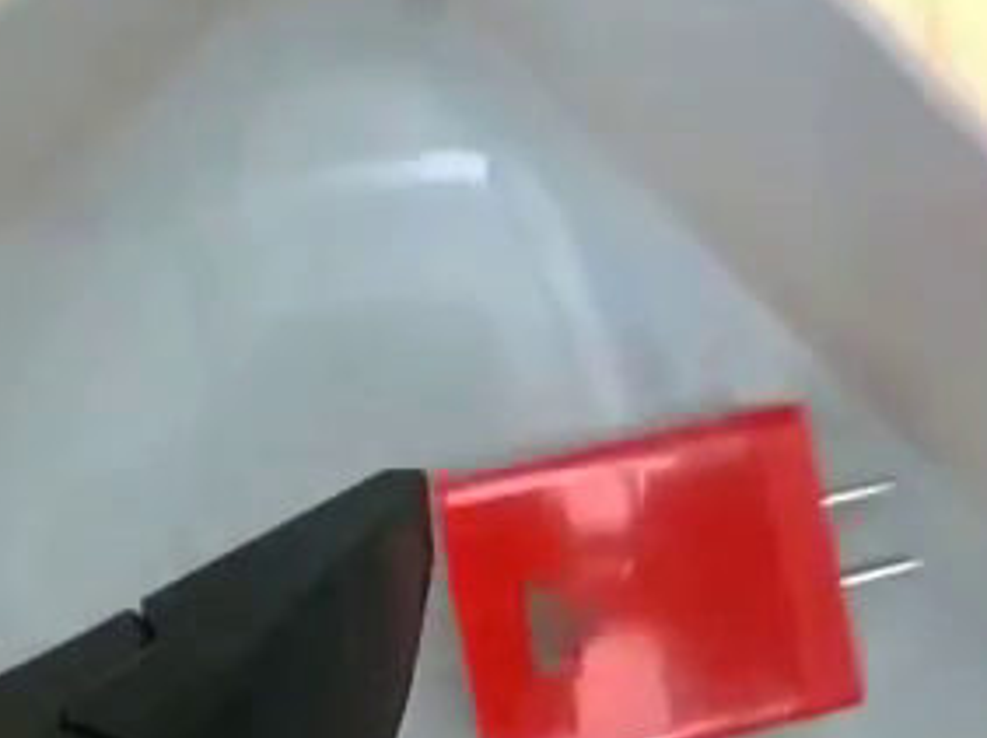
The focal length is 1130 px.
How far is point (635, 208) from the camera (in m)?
0.196
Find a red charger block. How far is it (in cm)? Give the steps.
Location: (638, 554)
Opposite edges: (462, 640), (838, 560)
Size in pixels = sqrt((838 - 462)^2 + (640 - 560)^2) = 384 px
Actual size ≈ 5.5 cm
Distance from the camera = focal length * actual size / size in pixels = 1130 * 5.5 / 384 = 16.2 cm
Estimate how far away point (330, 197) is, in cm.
18.4
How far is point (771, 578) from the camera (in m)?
0.161
